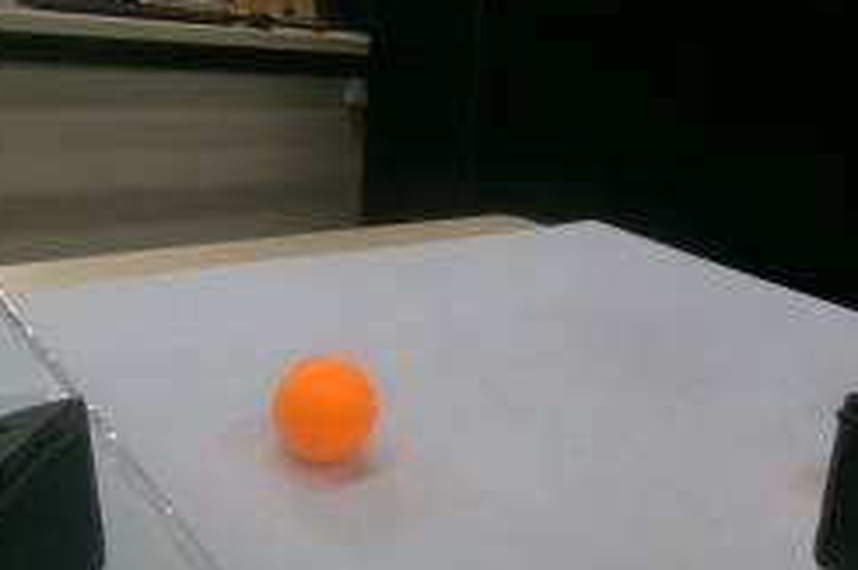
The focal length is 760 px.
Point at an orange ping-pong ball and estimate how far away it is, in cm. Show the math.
Pixel: (323, 396)
Edge pixels: (325, 358), (325, 463)
Size in pixels = 463 - 358 = 105 px
Real size ≈ 3.9 cm
Depth = focal length · real size / size in pixels = 760 · 3.9 / 105 = 28.2 cm
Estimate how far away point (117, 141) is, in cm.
153.5
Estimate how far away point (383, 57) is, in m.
1.41
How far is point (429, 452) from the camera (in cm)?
31.4
